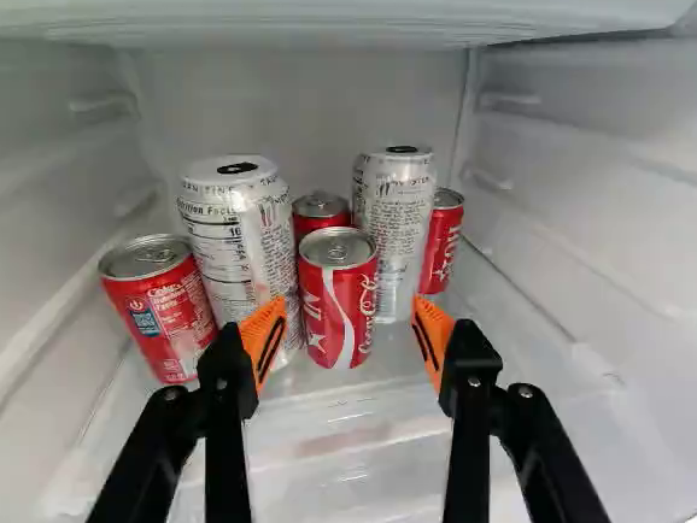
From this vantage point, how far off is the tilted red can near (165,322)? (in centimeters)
Roughly 19 centimeters.
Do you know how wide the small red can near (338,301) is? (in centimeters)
The small red can near (338,301): about 5 centimeters.
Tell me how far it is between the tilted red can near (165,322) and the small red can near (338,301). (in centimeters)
I get 11 centimeters.
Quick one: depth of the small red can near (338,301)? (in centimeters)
Depth: 19 centimeters.
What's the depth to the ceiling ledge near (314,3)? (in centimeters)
Maybe 10 centimeters.
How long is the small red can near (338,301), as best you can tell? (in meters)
0.11 meters.
